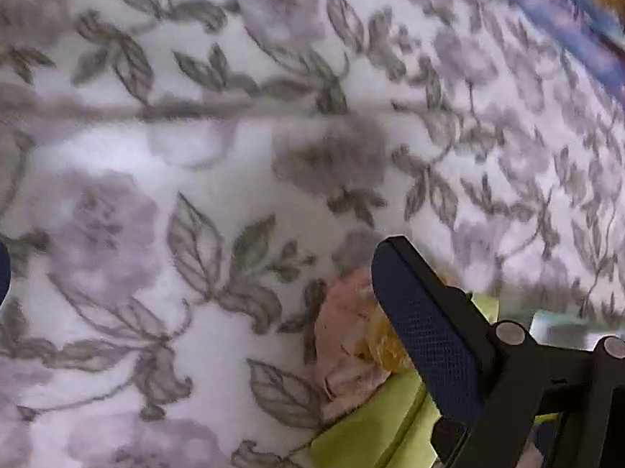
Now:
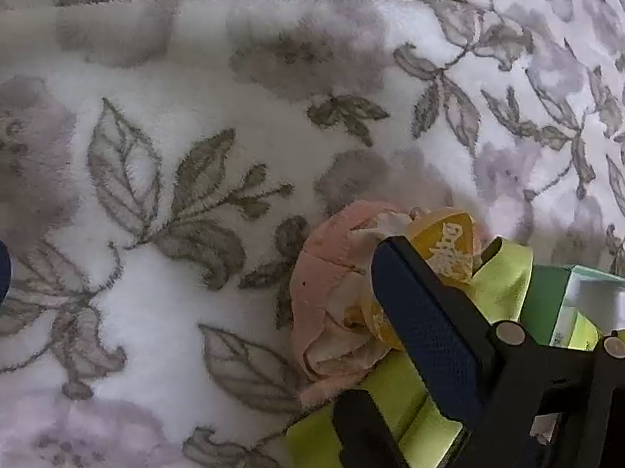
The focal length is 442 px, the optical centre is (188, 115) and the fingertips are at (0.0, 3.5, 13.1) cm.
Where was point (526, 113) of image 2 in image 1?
[498, 194]
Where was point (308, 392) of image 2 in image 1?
[328, 407]
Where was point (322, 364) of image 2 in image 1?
[339, 386]
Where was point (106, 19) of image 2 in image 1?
[182, 132]
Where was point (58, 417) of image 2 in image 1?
[135, 435]
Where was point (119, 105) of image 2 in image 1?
[190, 197]
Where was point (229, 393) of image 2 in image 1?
[268, 412]
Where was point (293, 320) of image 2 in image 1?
[317, 355]
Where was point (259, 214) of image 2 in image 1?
[292, 278]
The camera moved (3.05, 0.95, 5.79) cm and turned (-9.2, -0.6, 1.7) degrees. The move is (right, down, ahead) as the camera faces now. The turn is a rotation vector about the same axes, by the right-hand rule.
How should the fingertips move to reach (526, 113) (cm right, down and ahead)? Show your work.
Same point in image 1: (498, 194)
Lens distortion: significant, but it mostly cancels in the depth
Without the rotation = (498, 194) rotated by (9.2, 0.6, -1.7) degrees = (502, 113)
Parallax in x = 502 − 526 = -24 px
Pixels from centre = 502 − 188 = 314 px
Depth = (focal length × move right − pixels from centre × move ahead) ÷ parallax = (442 × 3.05 − 314 × 5.79) ÷ (-24) = (1348.1 − 1818.06) ÷ (-24) = -469.96 ÷ (-24) = 19.6 cm
Right of the camera ≈ 19.1 cm
Down from the camera ≈ -0.1 cm
From the fingertips = (right, down, depth) − fingertips = (19.1, -0.1, 19.6) − (0.0, 3.5, 13.1) = (19.1, -3.6, 6.5) cm
Is that point where the fingertips would close? no
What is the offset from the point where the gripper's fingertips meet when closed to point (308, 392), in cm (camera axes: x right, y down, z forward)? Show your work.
Same point in image 1: (328, 407)
Lens distortion: too large to triangulate
Depth ≈ 13.1 cm
Right of the camera ≈ 4.3 cm
Down from the camera ≈ 9.9 cm
From the fingertips = (right, down, depth) − fingertips = (4.3, 9.9, 13.1) − (0.0, 3.5, 13.1) = (4.3, 6.4, 0.0) cm
Is that point where the fingertips would close? no
